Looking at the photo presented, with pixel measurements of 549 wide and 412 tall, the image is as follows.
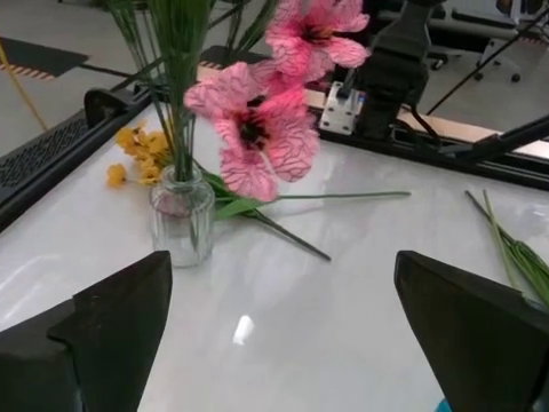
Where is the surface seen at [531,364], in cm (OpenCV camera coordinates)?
(4.3, 2.7, 6.4)

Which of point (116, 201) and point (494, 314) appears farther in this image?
point (116, 201)

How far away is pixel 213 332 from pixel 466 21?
1.108 m

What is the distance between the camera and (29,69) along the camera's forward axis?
2.680 m

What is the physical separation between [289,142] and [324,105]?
1.520 feet

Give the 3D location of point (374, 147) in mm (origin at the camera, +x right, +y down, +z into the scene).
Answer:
(154, -91, 584)

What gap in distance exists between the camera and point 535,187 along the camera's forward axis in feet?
1.850

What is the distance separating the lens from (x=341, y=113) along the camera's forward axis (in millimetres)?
632

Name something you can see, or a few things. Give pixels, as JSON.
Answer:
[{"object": "clear vase", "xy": [182, 218]}]

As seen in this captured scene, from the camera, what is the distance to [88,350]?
61 millimetres

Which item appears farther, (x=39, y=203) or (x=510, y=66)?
(x=510, y=66)

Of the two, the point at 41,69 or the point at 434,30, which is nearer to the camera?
the point at 434,30

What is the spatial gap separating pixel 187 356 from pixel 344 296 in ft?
0.531

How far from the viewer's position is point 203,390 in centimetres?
28.3

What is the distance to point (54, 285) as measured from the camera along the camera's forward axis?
0.330 meters

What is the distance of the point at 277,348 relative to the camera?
319mm

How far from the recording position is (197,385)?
11.24 inches

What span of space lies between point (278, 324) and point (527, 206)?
1.340 feet
